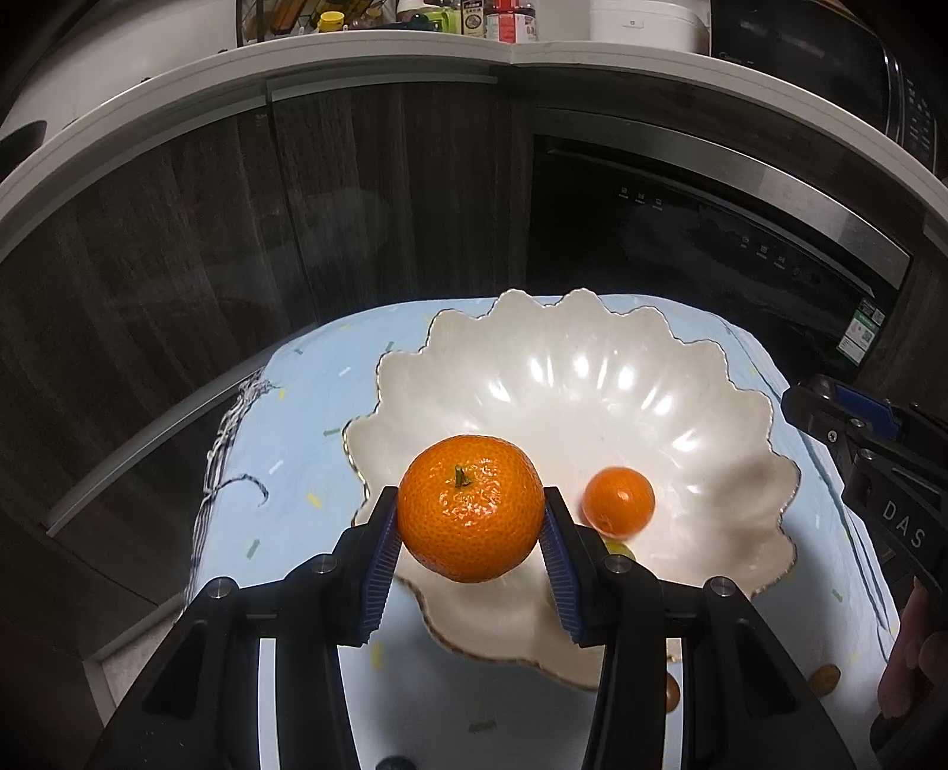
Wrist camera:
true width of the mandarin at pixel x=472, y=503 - 0.042 m
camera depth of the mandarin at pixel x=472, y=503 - 0.092 m
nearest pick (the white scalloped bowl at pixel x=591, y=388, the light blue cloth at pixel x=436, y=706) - The light blue cloth
